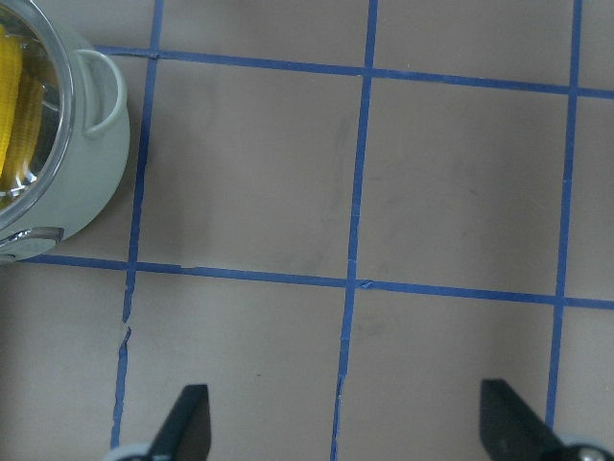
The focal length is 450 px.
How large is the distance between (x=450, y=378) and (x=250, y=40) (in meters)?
0.438

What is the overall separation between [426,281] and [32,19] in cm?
44.7

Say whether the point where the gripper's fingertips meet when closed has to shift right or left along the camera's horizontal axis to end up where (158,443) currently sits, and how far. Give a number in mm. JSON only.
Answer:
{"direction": "left", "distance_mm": 50}

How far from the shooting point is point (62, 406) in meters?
0.492

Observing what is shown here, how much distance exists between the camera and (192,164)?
0.496m

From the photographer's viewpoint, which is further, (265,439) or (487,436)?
(265,439)

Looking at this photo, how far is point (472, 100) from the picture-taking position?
49.9 cm

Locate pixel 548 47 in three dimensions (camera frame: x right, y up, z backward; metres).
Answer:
(0.270, 0.208, -0.500)

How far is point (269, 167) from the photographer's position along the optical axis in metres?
0.497

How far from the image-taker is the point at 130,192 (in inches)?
19.46

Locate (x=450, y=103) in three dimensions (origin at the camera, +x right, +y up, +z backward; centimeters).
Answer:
(15.9, 14.4, -49.9)

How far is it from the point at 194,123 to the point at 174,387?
29.4 cm

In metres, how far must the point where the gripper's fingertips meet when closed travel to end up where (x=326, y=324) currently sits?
0.339

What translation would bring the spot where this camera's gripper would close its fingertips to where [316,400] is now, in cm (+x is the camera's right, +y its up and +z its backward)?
(-0.3, -13.0, -33.5)

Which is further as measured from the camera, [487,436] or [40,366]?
[40,366]

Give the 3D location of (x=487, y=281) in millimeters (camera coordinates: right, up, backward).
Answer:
(201, -56, -498)

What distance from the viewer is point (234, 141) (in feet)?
1.628

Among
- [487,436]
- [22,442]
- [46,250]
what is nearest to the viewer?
[487,436]

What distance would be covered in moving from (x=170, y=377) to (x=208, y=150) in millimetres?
256

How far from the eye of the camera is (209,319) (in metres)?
0.495

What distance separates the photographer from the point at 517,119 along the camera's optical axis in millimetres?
500

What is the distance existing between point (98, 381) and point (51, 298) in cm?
10.6

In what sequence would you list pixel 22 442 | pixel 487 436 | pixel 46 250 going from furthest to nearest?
pixel 22 442, pixel 46 250, pixel 487 436

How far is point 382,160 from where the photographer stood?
1.634ft

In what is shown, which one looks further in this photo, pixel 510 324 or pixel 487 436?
pixel 510 324

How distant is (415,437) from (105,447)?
346 millimetres

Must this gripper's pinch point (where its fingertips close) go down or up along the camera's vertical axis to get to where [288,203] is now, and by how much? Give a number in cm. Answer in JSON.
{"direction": "up", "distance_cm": 9.0}
